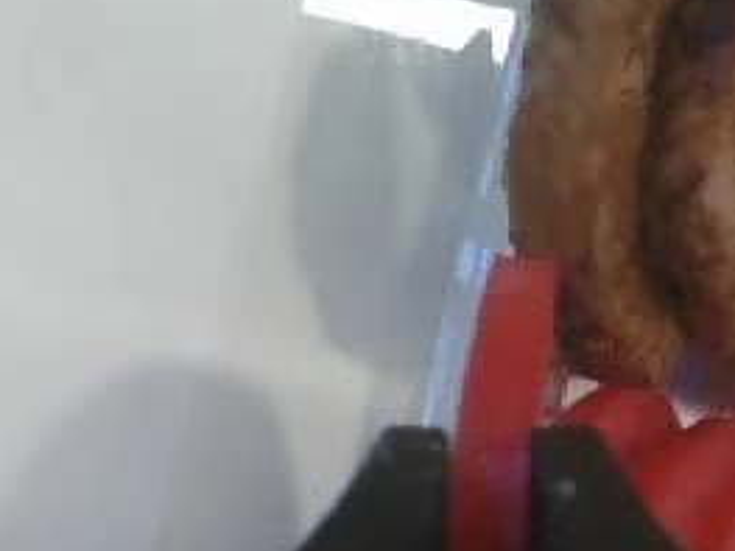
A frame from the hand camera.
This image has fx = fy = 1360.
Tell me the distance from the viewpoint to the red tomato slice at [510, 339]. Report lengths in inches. 5.2 inches
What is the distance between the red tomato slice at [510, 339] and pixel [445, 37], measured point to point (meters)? 0.140 meters
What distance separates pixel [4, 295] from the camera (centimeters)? 25.6 centimeters
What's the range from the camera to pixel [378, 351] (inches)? 10.2 inches
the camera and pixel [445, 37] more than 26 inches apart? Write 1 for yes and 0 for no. 0
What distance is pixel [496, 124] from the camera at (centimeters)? 26.1 centimeters
